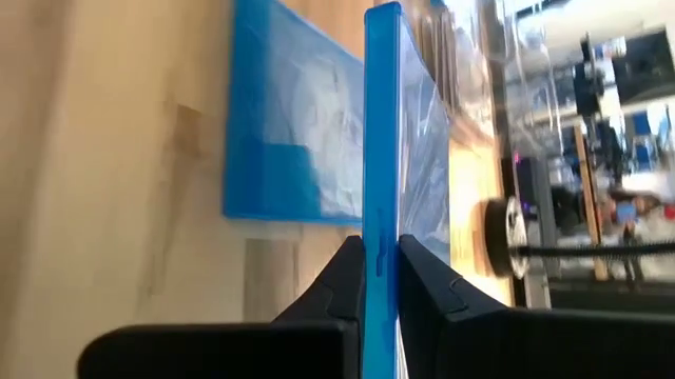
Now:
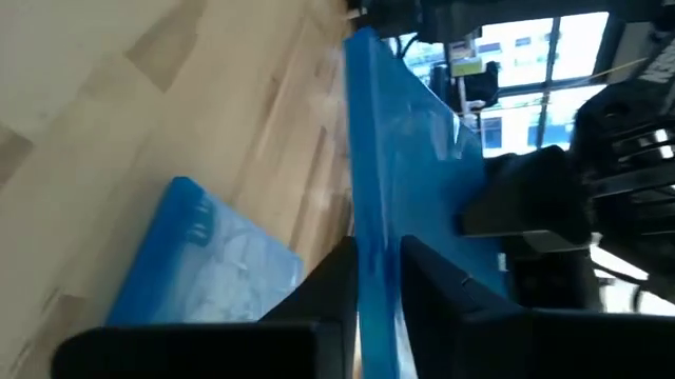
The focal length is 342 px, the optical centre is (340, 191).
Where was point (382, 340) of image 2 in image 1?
moved
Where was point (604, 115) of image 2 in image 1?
moved
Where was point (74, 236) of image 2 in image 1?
[169, 40]
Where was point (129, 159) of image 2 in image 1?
out of view
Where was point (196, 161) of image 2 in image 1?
out of view
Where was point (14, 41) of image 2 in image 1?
out of view
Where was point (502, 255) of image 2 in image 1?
out of view
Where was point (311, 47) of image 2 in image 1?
out of view
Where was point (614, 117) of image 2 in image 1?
moved
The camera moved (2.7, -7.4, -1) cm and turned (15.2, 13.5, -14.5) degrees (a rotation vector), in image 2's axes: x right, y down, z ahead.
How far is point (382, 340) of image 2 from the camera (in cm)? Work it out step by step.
Same point in image 1: it moved, so can't triangulate
Estimated depth ~ 9.1 cm
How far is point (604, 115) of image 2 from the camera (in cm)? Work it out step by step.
Same point in image 1: it moved, so can't triangulate
Estimated depth ~ 18.4 cm
